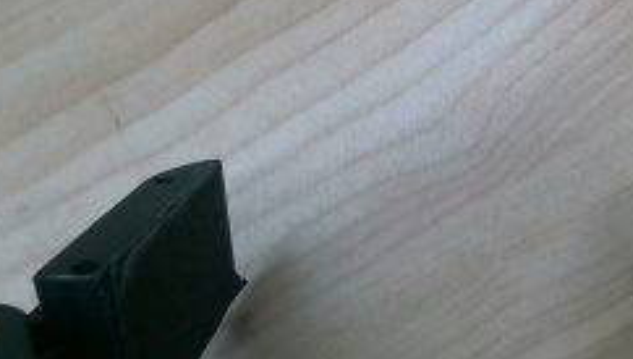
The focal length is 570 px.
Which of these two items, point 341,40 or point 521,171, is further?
point 341,40

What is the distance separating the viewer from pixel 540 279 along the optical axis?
0.100 meters

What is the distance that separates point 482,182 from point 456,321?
2.8cm

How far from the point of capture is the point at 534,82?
0.382ft

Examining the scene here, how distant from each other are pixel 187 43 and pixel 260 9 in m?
0.018

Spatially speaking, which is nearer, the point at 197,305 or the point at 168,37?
the point at 197,305

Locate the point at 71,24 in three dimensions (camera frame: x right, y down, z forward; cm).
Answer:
(-5.6, -3.6, 14.6)

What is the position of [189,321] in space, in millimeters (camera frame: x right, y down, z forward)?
(-17, 19, 80)

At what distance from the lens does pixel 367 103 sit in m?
0.122

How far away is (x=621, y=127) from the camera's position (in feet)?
0.356

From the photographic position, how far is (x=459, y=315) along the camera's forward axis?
10.1 cm

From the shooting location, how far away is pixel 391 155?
4.58 inches

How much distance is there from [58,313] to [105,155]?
0.067 m

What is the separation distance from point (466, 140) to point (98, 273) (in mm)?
75

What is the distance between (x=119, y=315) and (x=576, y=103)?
94 millimetres

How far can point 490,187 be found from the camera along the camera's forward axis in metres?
0.109

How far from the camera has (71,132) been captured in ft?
0.439

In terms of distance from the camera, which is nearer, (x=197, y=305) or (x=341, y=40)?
(x=197, y=305)

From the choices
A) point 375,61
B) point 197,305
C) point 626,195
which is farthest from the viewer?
point 375,61

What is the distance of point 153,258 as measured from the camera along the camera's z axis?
72 millimetres

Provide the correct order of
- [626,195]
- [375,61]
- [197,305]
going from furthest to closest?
[375,61] → [626,195] → [197,305]

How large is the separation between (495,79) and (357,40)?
3.2 cm

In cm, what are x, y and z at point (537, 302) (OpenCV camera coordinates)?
(4.1, 2.3, 9.9)
